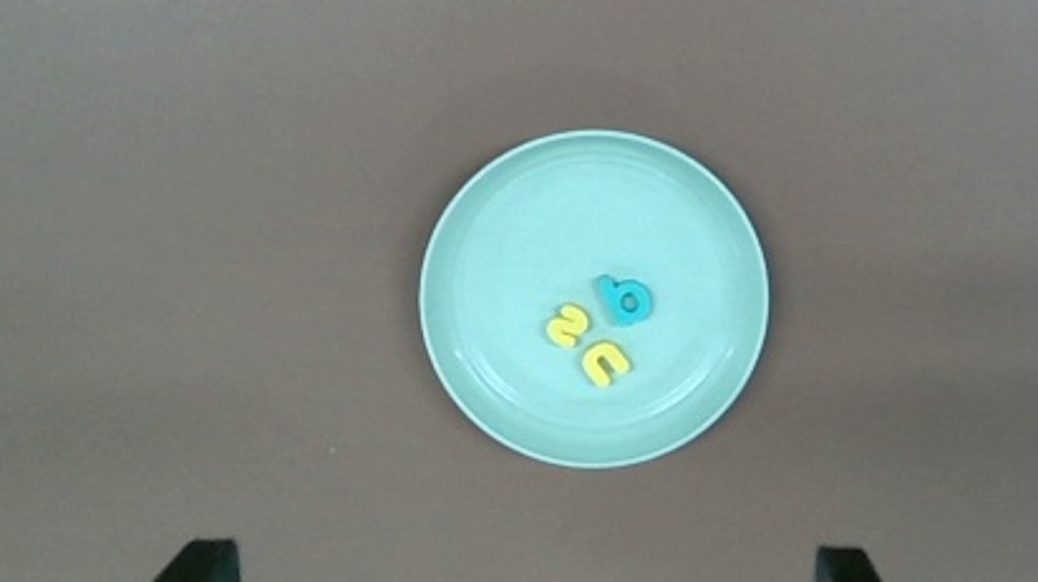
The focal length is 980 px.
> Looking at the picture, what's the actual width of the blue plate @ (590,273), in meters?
0.198 m
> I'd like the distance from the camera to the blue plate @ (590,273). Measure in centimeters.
57.3 cm
